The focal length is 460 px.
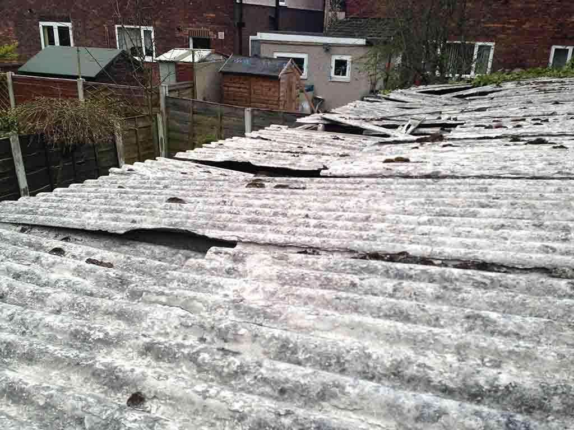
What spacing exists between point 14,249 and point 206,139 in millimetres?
9957

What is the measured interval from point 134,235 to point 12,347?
1157 millimetres

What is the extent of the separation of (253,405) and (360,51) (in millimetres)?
20045

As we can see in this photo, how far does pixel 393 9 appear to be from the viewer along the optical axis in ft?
54.6

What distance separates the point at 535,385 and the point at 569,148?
3.36m

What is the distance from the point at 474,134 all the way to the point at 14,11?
26138 mm

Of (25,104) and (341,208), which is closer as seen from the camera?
(341,208)

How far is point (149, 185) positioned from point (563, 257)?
121 inches

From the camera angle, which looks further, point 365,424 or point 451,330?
point 451,330

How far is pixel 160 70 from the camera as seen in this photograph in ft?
58.7

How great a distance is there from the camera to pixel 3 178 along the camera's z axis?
287 inches

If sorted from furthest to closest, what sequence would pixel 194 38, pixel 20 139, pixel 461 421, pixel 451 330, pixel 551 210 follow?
pixel 194 38 → pixel 20 139 → pixel 551 210 → pixel 451 330 → pixel 461 421

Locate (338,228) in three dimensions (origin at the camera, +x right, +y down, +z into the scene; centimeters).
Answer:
(29, 7, 261)

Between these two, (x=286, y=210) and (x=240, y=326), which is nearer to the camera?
(x=240, y=326)

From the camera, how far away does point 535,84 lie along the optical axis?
939 centimetres

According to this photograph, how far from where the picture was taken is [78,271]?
2312 mm

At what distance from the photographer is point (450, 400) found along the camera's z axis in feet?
4.42

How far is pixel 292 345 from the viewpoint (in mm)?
1616

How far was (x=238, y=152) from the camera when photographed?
5.04m

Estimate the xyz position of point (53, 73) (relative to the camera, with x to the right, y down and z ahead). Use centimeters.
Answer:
(-864, -526, 1708)

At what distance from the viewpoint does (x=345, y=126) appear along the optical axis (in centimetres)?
677

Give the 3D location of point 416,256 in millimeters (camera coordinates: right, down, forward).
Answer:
(623, 199, 2225)

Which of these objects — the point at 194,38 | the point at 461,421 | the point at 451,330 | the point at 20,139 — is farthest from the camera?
the point at 194,38
